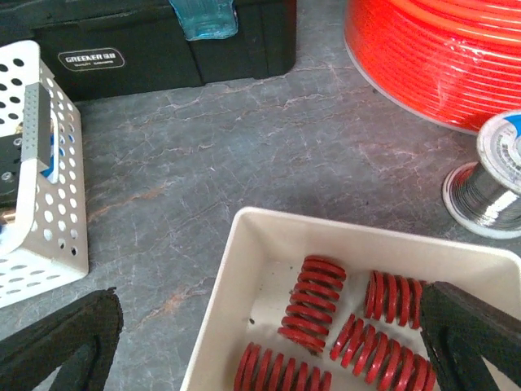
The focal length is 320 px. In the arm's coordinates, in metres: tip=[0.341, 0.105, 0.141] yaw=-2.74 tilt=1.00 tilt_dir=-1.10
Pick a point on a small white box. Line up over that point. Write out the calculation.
Small white box: pixel (269, 244)
Spot straight below the gripper: (283, 339)
Error right in the image ≈ -0.007 m
Error up in the image ≈ 0.056 m
Image right, in the arm's axes = (cos(yaw), sin(yaw)) = (cos(-2.74), sin(-2.74)) = (-0.920, -0.391)
Image up, in the arm's axes = (-sin(yaw), cos(yaw)) = (0.391, -0.920)
Move = error right * image right + error up * image up = -0.007 * (-0.920, -0.391) + 0.056 * (0.391, -0.920) = (0.028, -0.049) m
New position = tip + move = (0.341, 0.105) + (0.028, -0.049) = (0.369, 0.056) m
Length of the move = sqrt(0.028^2 + (-0.049)^2) = 0.056 m
Lined up before moving (within 0.02 m)? 0.056 >= 0.02, so no
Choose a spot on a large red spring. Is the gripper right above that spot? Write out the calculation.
Large red spring: pixel (308, 321)
Spot straight below the gripper: (283, 339)
Error right in the image ≈ 0.015 m
Error up in the image ≈ 0.009 m
Image right, in the arm's axes = (cos(yaw), sin(yaw)) = (cos(-2.74), sin(-2.74)) = (-0.920, -0.391)
Image up, in the arm's axes = (-sin(yaw), cos(yaw)) = (0.391, -0.920)
Move = error right * image right + error up * image up = 0.015 * (-0.920, -0.391) + 0.009 * (0.391, -0.920) = (-0.010, -0.014) m
New position = tip + move = (0.341, 0.105) + (-0.010, -0.014) = (0.331, 0.091) m
Length of the move = sqrt((-0.010)^2 + (-0.014)^2) = 0.017 m
Lined up (within 0.02 m)? 0.017 < 0.02, so yes
